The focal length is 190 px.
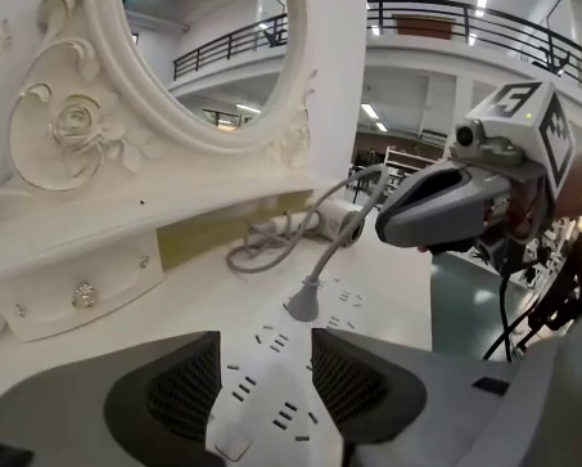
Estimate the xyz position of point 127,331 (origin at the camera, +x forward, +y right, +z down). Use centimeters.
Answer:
(12.7, -14.4, 9.0)

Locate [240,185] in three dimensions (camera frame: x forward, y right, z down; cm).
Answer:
(33.2, -8.9, -8.6)

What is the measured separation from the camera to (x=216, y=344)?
0.278 ft

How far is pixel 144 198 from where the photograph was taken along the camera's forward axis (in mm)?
194

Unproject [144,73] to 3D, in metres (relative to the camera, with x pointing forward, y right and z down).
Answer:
(0.165, -0.184, -0.211)

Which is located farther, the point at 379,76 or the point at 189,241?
the point at 379,76

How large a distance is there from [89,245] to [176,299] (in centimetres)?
10.5

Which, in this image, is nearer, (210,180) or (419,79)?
(210,180)

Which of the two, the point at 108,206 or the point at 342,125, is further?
the point at 342,125

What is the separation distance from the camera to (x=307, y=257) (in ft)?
1.028

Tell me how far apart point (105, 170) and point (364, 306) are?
37.1 centimetres

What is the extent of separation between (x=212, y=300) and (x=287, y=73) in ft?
1.865

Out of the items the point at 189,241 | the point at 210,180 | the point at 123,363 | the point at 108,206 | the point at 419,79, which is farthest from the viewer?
the point at 419,79

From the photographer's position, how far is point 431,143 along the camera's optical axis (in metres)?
4.674

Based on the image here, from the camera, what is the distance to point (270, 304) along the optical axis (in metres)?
0.202

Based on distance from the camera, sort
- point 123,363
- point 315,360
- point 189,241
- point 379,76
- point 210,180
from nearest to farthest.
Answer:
1. point 123,363
2. point 315,360
3. point 189,241
4. point 210,180
5. point 379,76

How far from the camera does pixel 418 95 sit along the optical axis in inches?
118.69

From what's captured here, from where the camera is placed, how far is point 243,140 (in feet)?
1.185

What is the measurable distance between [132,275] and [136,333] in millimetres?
59

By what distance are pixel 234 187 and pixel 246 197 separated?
5.4cm

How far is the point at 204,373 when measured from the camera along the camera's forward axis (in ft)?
0.224

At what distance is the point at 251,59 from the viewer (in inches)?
118.90

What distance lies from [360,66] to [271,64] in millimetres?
3067
